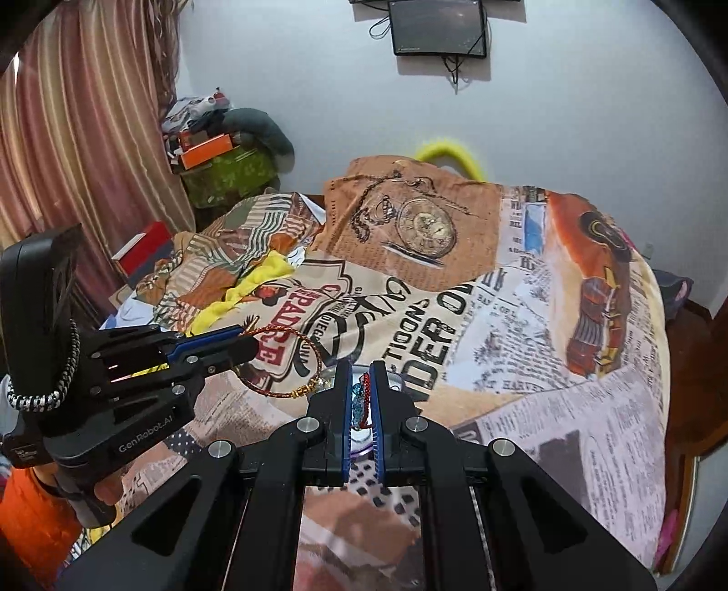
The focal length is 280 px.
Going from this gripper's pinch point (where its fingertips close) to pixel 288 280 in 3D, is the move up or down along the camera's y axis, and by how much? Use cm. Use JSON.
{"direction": "up", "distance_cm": 7.0}

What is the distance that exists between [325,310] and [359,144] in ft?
4.128

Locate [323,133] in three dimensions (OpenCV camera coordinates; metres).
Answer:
(-0.172, -0.917, 1.342)

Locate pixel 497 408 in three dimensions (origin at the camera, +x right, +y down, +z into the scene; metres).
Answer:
(0.137, 0.104, 0.233)

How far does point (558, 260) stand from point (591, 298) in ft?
0.344

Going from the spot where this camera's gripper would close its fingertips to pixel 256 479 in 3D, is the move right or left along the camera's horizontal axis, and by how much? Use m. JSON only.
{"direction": "left", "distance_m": 0.025}

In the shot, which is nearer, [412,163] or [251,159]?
[412,163]

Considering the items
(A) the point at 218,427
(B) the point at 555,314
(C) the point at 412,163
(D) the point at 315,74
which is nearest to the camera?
(A) the point at 218,427

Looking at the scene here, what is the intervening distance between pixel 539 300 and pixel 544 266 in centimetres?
9.3

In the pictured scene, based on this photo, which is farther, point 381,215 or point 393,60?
point 393,60

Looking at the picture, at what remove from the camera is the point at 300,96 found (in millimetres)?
1211

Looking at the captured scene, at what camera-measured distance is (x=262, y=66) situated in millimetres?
1125

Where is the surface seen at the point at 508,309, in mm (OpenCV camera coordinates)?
(212, 13, 349)

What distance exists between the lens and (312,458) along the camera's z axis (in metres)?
0.069

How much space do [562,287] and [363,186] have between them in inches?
16.58

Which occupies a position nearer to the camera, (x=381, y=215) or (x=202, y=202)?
(x=381, y=215)

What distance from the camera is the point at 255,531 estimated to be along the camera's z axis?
4.1 cm

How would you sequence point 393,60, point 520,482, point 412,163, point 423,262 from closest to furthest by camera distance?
point 520,482 < point 423,262 < point 412,163 < point 393,60

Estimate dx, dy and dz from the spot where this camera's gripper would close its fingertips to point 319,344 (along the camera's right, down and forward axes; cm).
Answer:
(-4.4, 1.7, 20.4)

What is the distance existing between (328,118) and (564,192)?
1.250 metres

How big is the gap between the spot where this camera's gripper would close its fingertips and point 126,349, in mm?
144

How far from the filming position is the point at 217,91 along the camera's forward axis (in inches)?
52.25

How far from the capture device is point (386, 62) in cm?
93.3

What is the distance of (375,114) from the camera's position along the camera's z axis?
115.7 centimetres

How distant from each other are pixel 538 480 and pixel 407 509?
0.170 metres

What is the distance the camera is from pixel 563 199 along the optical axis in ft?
1.696

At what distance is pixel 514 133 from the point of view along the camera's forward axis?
0.926 meters
